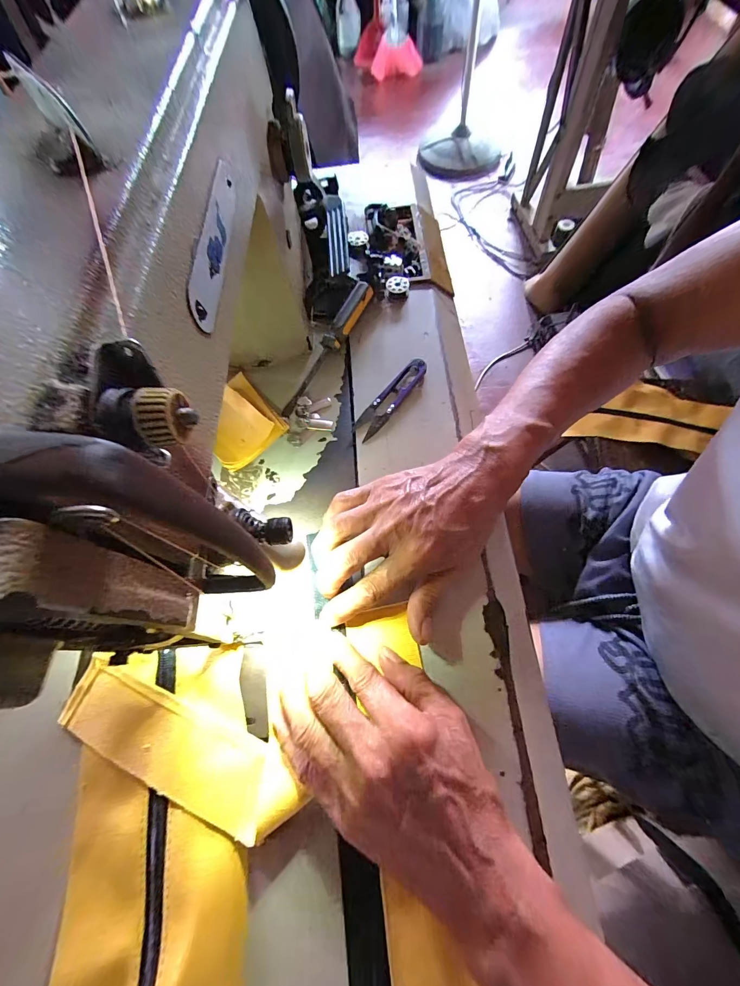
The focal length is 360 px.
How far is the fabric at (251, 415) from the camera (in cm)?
33.7
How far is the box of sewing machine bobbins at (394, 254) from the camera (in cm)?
41.8
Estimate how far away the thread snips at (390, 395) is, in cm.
34.2
